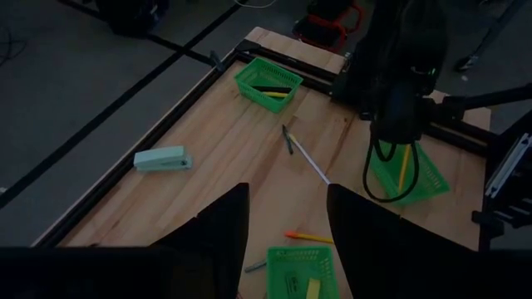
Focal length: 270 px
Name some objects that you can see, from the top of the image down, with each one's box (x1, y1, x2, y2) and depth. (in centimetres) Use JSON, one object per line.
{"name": "green plastic basket", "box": [234, 58, 303, 113], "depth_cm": 76.7}
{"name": "green plastic basket", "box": [370, 142, 450, 206], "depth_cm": 57.8}
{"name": "light green stapler", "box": [134, 146, 193, 171], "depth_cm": 57.1}
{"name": "yellow pencil", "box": [285, 231, 334, 243], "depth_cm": 53.2}
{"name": "green plastic basket", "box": [267, 247, 339, 299], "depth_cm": 49.8}

